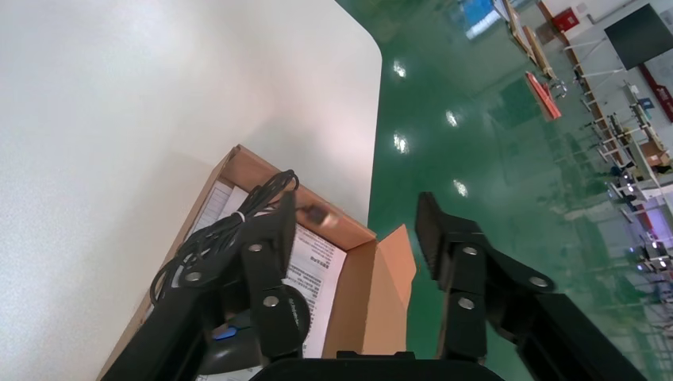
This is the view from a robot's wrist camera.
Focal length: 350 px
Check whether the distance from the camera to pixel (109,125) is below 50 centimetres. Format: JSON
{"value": true}

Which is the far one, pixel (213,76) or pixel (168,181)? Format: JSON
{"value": "pixel (213,76)"}

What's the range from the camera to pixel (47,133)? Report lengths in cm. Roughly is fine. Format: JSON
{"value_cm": 27}

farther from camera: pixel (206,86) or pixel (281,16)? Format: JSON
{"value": "pixel (281,16)"}

